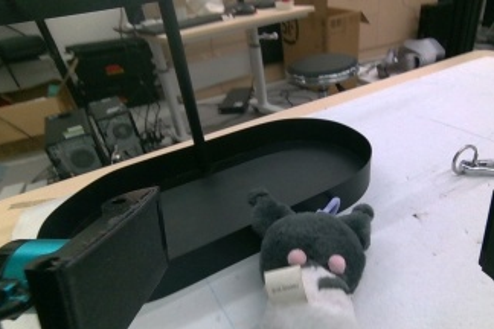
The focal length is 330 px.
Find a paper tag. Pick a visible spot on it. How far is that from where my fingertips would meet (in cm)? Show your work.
Where the fingertips would meet: pixel (318, 204), depth ≈ 11.4 cm
Paper tag: pixel (284, 279), depth ≈ 15.3 cm
Forward = object depth - fingertip depth = 15.3 - 11.4 = 3.9 cm
Right of the fingertips ≈ -1.2 cm
Down from the fingertips ≈ 3.7 cm
Distance = √(forward² + right² + down²) = √(3.9² + (-1.2)² + 3.7²) = 5.5 cm
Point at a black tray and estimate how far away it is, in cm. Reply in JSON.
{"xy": [302, 157], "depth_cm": 37.2}
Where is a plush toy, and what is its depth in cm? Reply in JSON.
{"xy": [314, 239], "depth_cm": 18.9}
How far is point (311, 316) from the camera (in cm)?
14.7
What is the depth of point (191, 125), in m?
0.329
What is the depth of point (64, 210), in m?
0.282
